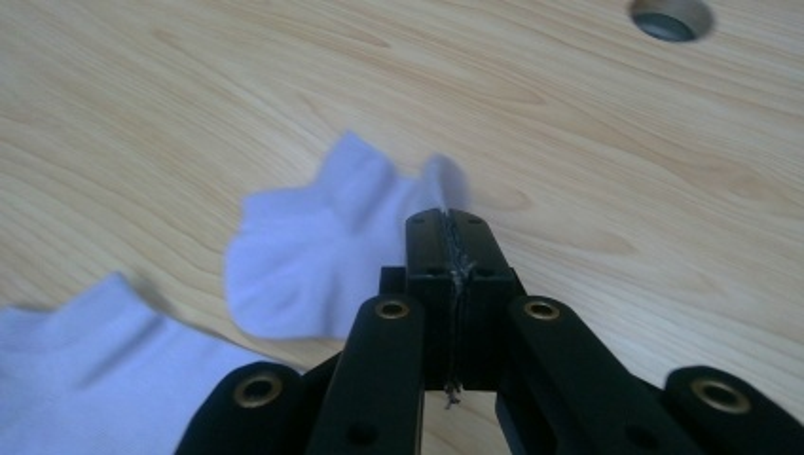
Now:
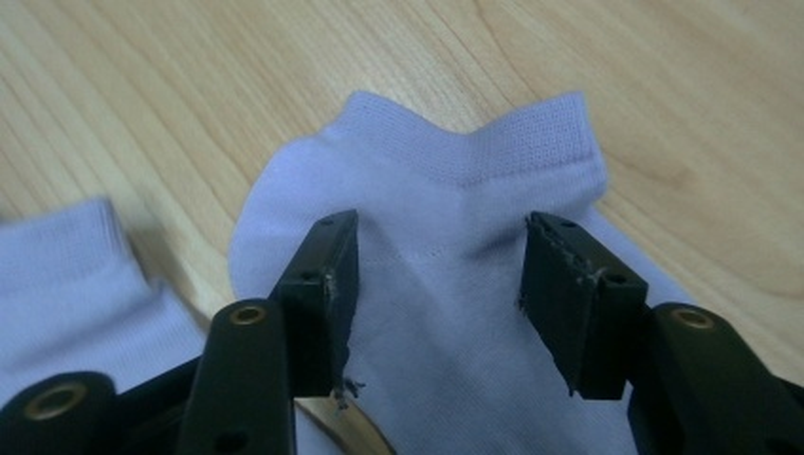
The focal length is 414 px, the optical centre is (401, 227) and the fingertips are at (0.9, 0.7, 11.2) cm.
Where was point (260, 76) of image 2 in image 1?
[193, 184]
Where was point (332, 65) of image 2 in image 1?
[234, 165]
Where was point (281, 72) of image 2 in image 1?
[205, 178]
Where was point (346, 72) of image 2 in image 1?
[244, 166]
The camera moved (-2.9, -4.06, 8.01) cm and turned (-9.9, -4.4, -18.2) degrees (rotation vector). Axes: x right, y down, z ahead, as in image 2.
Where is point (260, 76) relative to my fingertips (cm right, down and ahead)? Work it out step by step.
Same point in image 1: (193, 184)
Lens distortion: small
With the camera's turn undone = (193, 184) rotated by (9.9, 4.4, 18.2) degrees = (258, 54)
Disparity in y = 54 − 76 = -22 px
Pixels from centre = 54 − 227 = -173 px
Depth = (focal length × move down − pixels from centre × move ahead) ÷ disparity = (414 × (-4.06) − (-173) × 8.01) ÷ (-22) = (-1680.84 − (-1385.73)) ÷ (-22) = -295.11 ÷ (-22) = 13.4 cm
Right of the camera = (x − centre x) × depth ÷ focal length = (260 − 401) × 13.4 ÷ 414 = -4.6 cm
Down from the camera = (y − centre y) × depth ÷ focal length = (76 − 227) × 13.4 ÷ 414 = -4.9 cm
From the fingertips = (right, down, depth) − fingertips = (-4.6, -4.9, 13.4) − (0.9, 0.7, 11.2) = (-5.5, -5.6, 2.2) cm
Between the fingers? no
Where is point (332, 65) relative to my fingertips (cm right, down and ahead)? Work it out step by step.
Same point in image 1: (234, 165)
Lens distortion: small
With the camera's turn undone = (234, 165) rotated by (9.9, 4.4, 18.2) degrees = (301, 47)
Disparity in x = 301 − 332 = -31 px
Pixels from centre = 301 − 401 = -100 px
Depth = (focal length × move right − pixels from centre × move ahead) ÷ disparity = (414 × (-2.9) − (-100) × 8.01) ÷ (-31) = (-1200.6 − (-801)) ÷ (-31) = -399.6 ÷ (-31) = 12.9 cm
Right of the camera = (x − centre x) × depth ÷ focal length = (332 − 401) × 12.9 ÷ 414 = -2.1 cm
Down from the camera = (y − centre y) × depth ÷ focal length = (65 − 227) × 12.9 ÷ 414 = -5.0 cm
From the fingertips = (right, down, depth) − fingertips = (-2.1, -5.0, 12.9) − (0.9, 0.7, 11.2) = (-3.0, -5.7, 1.7) cm
Between the fingers? no
